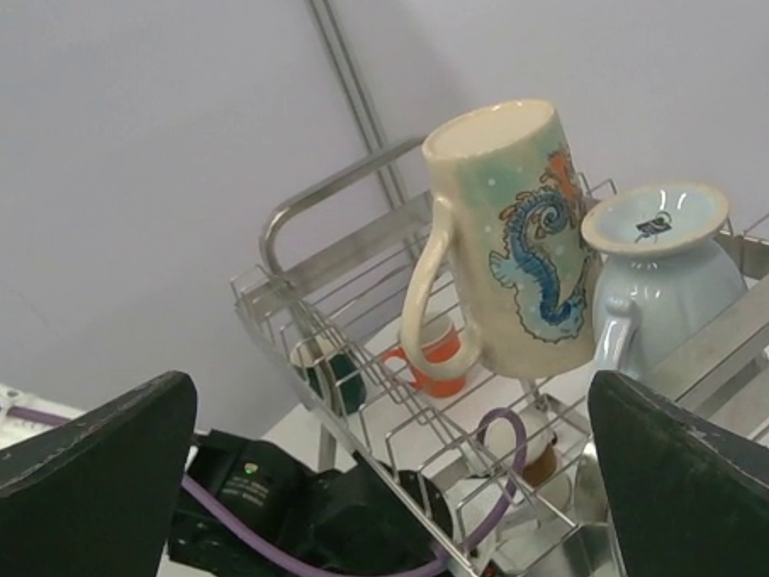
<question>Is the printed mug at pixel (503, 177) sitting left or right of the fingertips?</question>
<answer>right</answer>
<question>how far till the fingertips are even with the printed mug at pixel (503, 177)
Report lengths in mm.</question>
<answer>175 mm</answer>
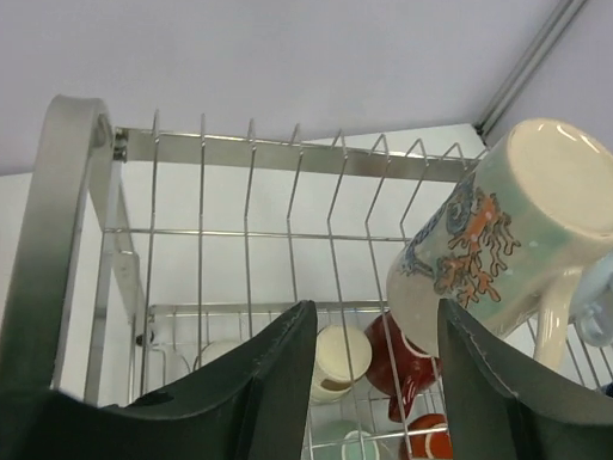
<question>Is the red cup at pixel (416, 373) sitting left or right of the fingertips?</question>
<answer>right</answer>
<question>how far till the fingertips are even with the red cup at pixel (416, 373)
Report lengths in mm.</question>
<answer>161 mm</answer>
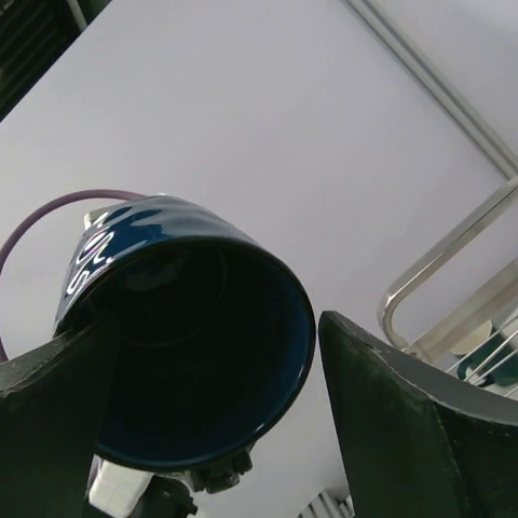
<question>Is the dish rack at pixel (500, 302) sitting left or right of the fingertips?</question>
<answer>right</answer>
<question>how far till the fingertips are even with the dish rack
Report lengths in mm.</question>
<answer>128 mm</answer>
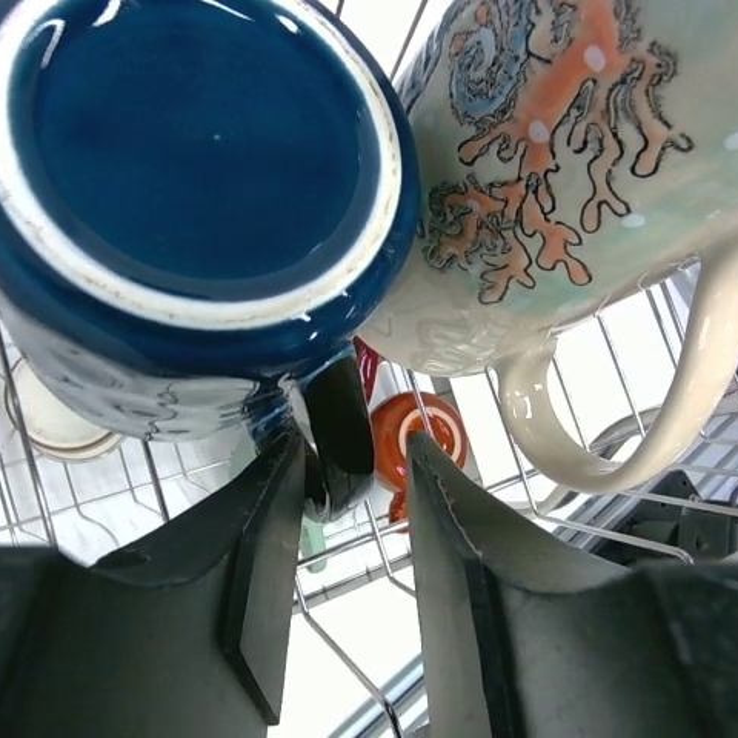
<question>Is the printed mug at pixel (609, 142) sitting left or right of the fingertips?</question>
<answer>right</answer>
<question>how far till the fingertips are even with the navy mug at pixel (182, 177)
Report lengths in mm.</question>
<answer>5 mm</answer>
